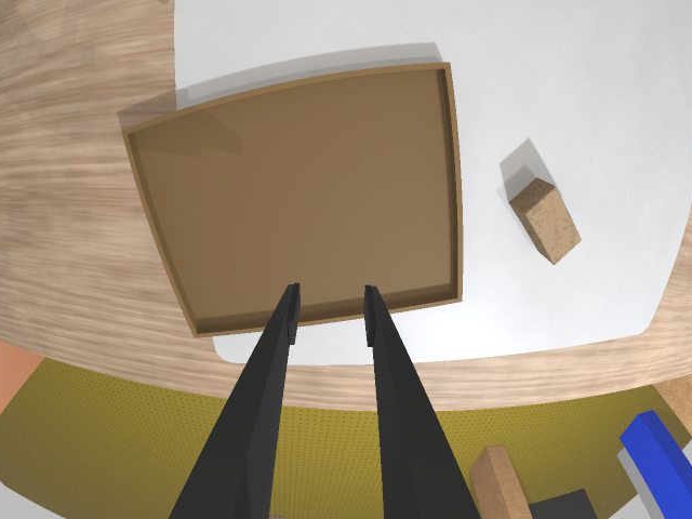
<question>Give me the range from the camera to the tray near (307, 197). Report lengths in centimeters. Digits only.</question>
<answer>24.8</answer>
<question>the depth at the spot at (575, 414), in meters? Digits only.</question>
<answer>1.469</answer>
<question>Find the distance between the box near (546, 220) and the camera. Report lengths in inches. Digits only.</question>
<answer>9.2</answer>
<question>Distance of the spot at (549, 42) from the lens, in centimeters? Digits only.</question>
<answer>20.1</answer>
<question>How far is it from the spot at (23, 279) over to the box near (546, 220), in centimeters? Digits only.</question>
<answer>52.7</answer>
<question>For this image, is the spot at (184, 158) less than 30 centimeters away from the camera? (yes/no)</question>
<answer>yes</answer>
